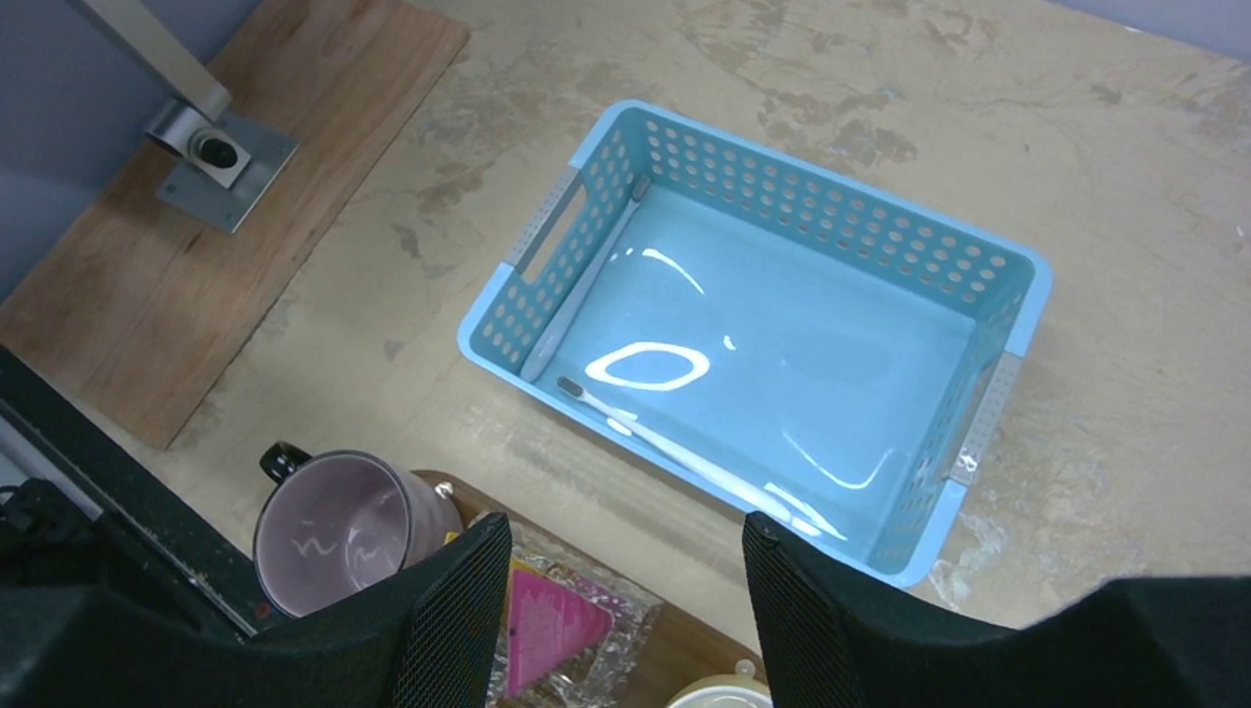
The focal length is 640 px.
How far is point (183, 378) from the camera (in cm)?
50.0
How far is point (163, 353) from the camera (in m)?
0.51
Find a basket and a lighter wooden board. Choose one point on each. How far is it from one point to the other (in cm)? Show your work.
Basket: pixel (792, 320), depth ≈ 45.6 cm
Lighter wooden board: pixel (132, 316), depth ≈ 52.6 cm
Offset in the image plane ≈ 53.1 cm
Depth offset = 52.6 - 45.6 = 7.0 cm
Distance = sqrt(offset in the image plane^2 + depth offset^2) = sqrt(53.1^2 + 7.0^2) = 53.6 cm
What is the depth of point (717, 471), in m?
0.43
